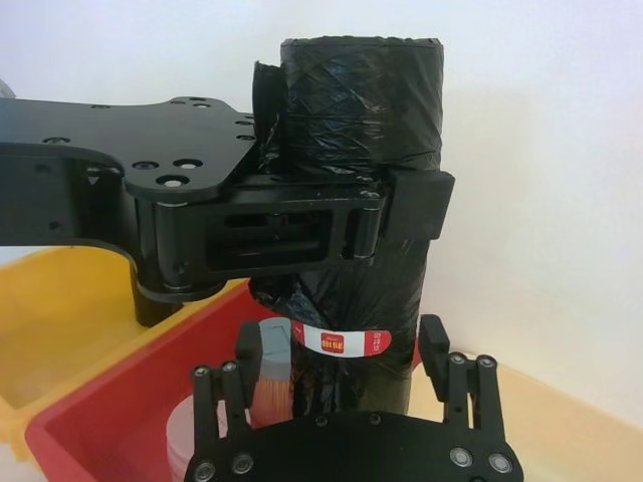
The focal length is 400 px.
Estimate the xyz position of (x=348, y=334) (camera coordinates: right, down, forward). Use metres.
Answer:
(0.010, 0.031, 0.132)

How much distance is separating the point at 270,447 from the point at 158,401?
219 millimetres

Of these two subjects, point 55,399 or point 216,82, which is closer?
point 55,399

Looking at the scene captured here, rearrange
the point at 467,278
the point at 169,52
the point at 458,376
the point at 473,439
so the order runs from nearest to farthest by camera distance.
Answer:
the point at 473,439 → the point at 458,376 → the point at 467,278 → the point at 169,52

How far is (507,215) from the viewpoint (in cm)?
26.0

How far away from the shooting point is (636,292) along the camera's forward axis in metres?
0.23

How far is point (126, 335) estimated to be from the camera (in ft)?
1.25

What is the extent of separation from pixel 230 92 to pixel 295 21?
0.10m

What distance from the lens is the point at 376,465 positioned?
9.9cm

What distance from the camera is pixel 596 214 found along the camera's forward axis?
22.8 cm

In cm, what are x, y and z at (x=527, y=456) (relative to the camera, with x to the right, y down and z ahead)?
(14.6, 15.0, 27.2)

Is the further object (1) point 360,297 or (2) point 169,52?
(2) point 169,52

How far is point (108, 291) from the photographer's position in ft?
1.36

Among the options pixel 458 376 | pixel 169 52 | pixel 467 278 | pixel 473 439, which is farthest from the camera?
pixel 169 52

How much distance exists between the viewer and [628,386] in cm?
24.9

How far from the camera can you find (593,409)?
10.46 inches

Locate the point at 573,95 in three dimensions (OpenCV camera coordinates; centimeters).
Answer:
(13.9, -8.0, 21.4)

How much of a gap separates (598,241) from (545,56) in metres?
0.11

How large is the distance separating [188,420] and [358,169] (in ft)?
0.57

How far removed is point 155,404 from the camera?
0.28 m

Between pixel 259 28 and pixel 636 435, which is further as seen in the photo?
pixel 259 28

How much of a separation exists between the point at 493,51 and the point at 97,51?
17.34 inches

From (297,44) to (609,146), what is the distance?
0.641 ft
